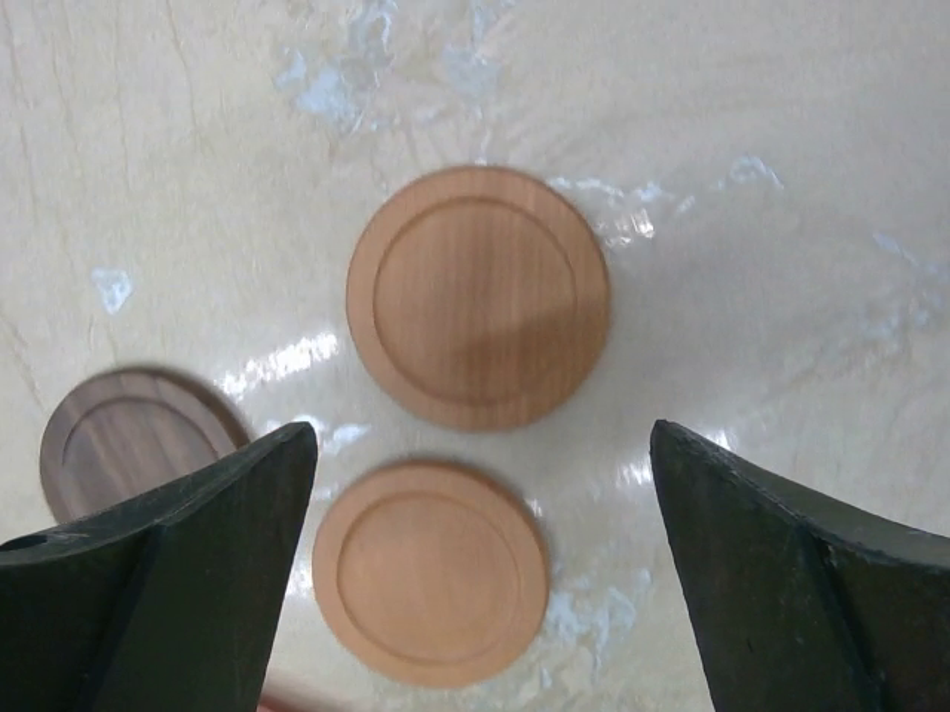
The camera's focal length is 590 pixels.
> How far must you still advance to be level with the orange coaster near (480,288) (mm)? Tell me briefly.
Looks like 65 mm.
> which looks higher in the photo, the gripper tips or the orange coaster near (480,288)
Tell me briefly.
In the photo, the orange coaster near (480,288) appears higher than the gripper tips.
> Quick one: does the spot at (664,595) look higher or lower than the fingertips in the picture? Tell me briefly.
In the picture, the spot at (664,595) appears lower than the fingertips.
